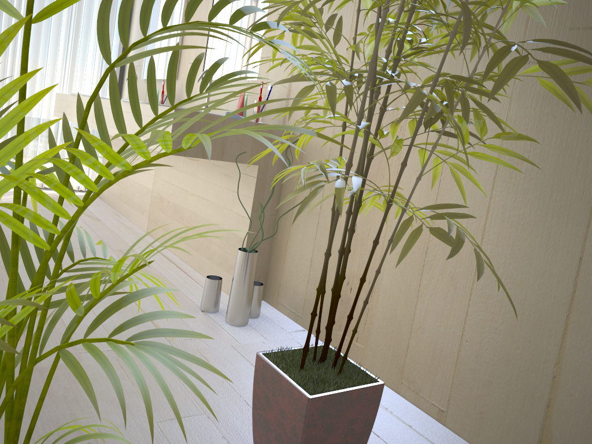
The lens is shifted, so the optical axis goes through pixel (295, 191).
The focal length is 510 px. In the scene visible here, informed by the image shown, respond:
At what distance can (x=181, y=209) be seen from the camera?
2768mm

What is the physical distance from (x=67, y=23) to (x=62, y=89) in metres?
0.49

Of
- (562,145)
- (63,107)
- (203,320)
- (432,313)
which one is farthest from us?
(63,107)

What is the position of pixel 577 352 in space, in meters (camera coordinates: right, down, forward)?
(0.65, 0.38, 1.19)

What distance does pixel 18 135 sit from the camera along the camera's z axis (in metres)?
0.60

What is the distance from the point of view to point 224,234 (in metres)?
2.35

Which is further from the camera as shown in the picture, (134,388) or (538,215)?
(134,388)

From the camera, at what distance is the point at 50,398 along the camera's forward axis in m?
1.28

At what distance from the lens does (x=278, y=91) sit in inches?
91.1

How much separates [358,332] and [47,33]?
3336mm

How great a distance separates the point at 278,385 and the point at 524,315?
0.67 metres

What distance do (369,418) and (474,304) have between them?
51 centimetres

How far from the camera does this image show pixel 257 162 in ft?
7.04

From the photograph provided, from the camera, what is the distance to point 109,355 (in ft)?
5.08

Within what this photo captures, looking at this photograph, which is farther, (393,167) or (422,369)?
(393,167)

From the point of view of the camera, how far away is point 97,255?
255 centimetres

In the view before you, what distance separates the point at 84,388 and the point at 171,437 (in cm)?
74

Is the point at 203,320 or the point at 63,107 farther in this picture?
the point at 63,107

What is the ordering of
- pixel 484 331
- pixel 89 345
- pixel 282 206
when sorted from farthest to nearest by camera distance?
pixel 282 206 > pixel 484 331 > pixel 89 345

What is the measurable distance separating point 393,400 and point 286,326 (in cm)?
58

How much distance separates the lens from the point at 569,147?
48.8 inches

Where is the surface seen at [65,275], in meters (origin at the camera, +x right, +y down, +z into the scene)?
(-0.99, 0.36, 2.19)

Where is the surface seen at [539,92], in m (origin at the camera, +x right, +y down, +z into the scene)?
(0.62, -0.25, 1.31)
